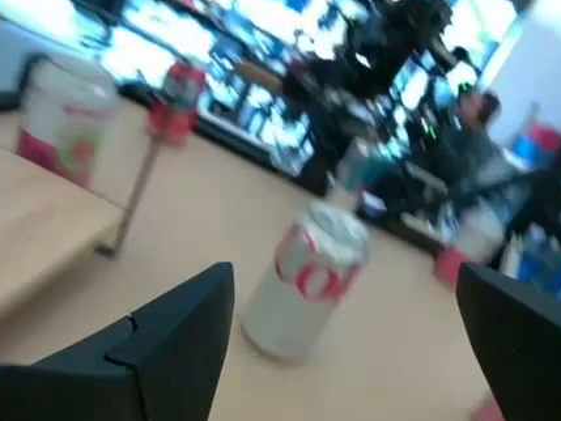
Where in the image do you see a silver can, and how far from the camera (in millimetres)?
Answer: (304,286), 330 millimetres
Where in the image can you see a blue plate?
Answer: Not in view.
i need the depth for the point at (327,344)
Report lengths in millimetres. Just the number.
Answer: 407
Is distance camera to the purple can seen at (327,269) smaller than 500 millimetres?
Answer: Not in frame.
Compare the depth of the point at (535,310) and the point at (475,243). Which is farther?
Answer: point at (475,243)
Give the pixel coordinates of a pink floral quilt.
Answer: Pink floral quilt not found.
